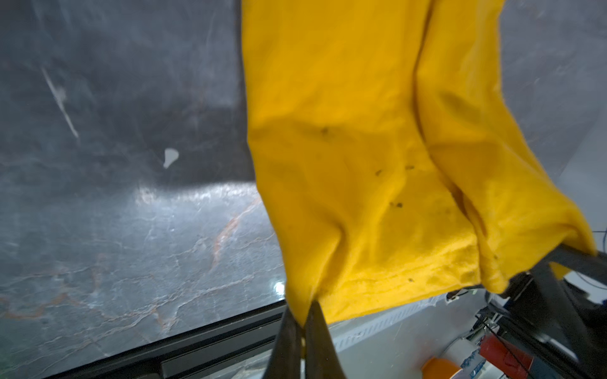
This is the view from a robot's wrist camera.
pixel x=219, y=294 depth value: 18.2 cm
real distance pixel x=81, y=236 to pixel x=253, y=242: 10.1 cm
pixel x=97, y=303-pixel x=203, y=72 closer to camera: Pixel x=203, y=72
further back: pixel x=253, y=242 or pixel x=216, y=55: Pixel x=253, y=242
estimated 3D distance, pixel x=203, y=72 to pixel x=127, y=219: 9.1 cm
